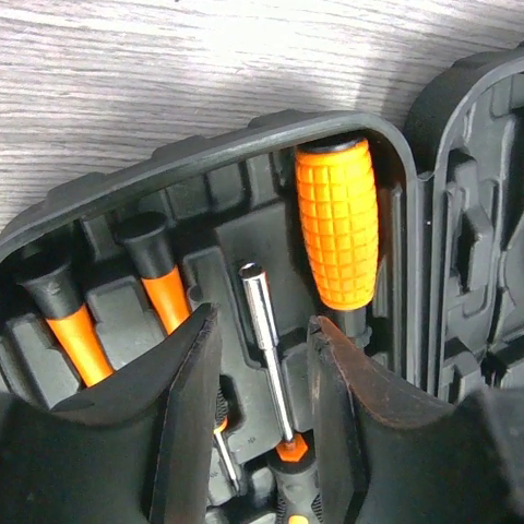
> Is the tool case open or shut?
The tool case is open.
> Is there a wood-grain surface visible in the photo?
Yes, there is.
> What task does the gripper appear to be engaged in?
The gripper appears to be reaching for a tool in a toolkit case.
